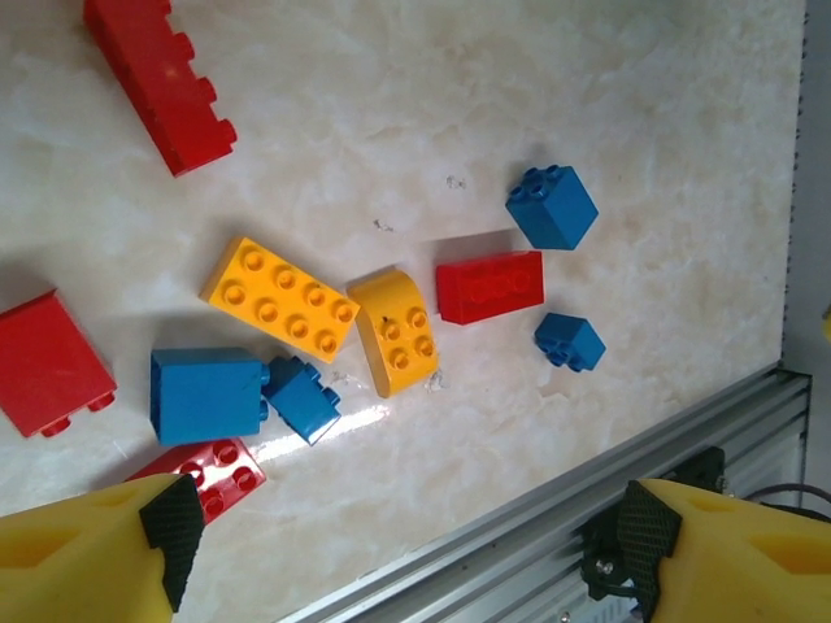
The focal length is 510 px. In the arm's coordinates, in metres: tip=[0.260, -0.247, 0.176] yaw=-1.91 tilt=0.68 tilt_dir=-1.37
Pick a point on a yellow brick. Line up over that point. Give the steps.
Yellow brick: at (255, 286)
Spot straight below the gripper: (220, 367)
Error right in the image ~ 0.019 m
Error up in the image ~ 0.031 m
Image right, in the arm's axes = (cos(yaw), sin(yaw)) = (cos(-1.91), sin(-1.91)) = (-0.333, -0.943)
Image up, in the arm's axes = (-sin(yaw), cos(yaw)) = (0.943, -0.333)
Move = error right * image right + error up * image up = 0.019 * (-0.333, -0.943) + 0.031 * (0.943, -0.333) = (0.023, -0.028) m
Target = tip + move = (0.260, -0.247) + (0.023, -0.028) = (0.283, -0.275) m
Distance to move = sqrt(0.023**2 + (-0.028)**2) = 0.036 m
Lined up before moving (within 0.02 m)? 0.036 >= 0.02, so no
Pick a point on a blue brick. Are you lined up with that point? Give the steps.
Blue brick: at (552, 208)
Spot straight below the gripper: (220, 367)
Error right in the image ~ 0.184 m
Error up in the image ~ 0.070 m
Image right, in the arm's axes = (cos(yaw), sin(yaw)) = (cos(-1.91), sin(-1.91)) = (-0.333, -0.943)
Image up, in the arm's axes = (-sin(yaw), cos(yaw)) = (0.943, -0.333)
Move = error right * image right + error up * image up = 0.184 * (-0.333, -0.943) + 0.070 * (0.943, -0.333) = (0.005, -0.197) m
Target = tip + move = (0.260, -0.247) + (0.005, -0.197) = (0.265, -0.444) m
Distance to move = sqrt(0.005**2 + (-0.197)**2) = 0.197 m
Lined up (within 0.02 m)? 0.197 >= 0.02, so no
